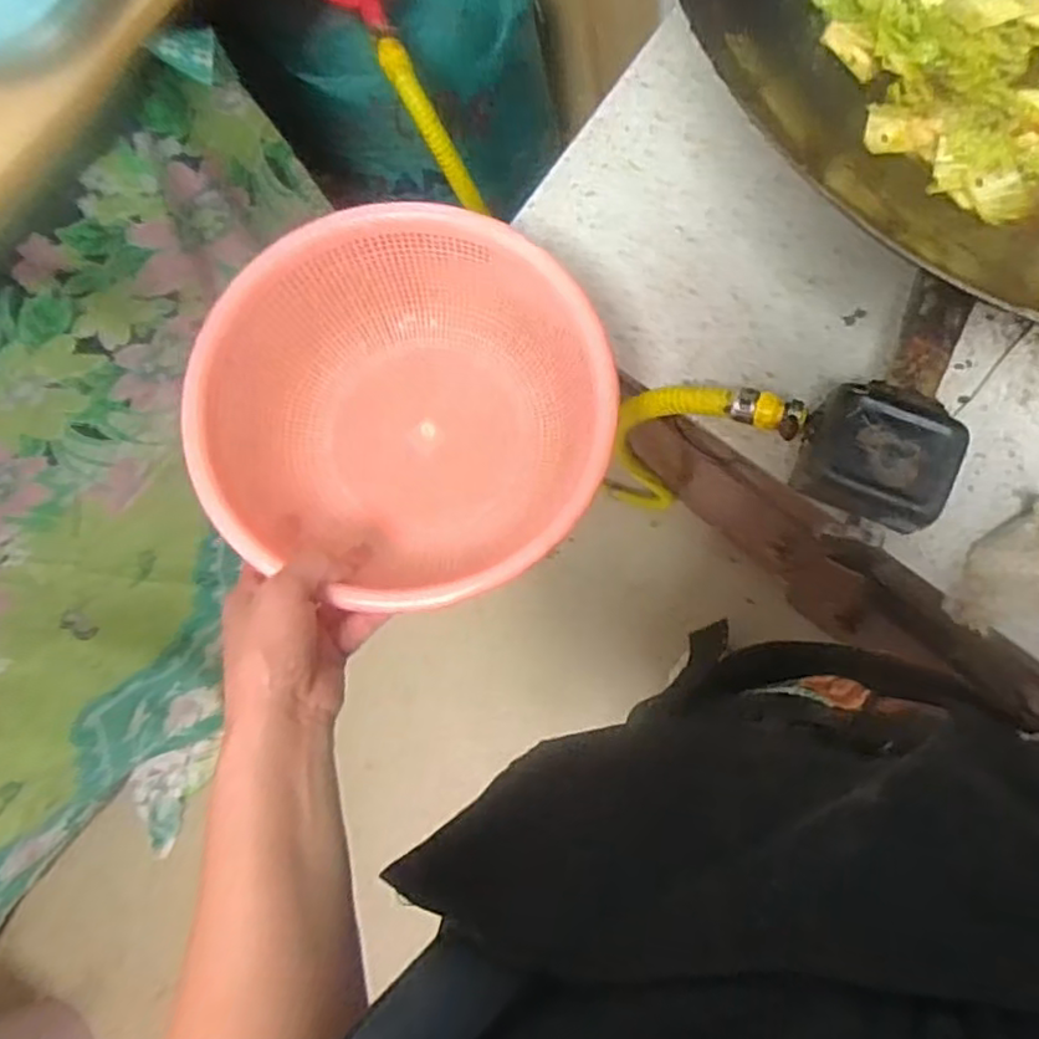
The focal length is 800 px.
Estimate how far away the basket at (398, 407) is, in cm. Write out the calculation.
Edges: (179, 415), (618, 412)
Physical span ~ 27.5 cm
Span in the image = sqrt((618 - 179)**2 + (415 - 412)**2) = 439 px
Depth = focal length * physical span / span in the image = 800 * 27.5 / 439 = 50.1 cm
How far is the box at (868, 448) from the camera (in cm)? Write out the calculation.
Edges: (803, 425), (954, 484)
Physical span ~ 11.1 cm
Span in the image = sqrt((954 - 803)**2 + (484 - 425)**2) = 162 px
Depth = focal length * physical span / span in the image = 800 * 11.1 / 162 = 54.8 cm
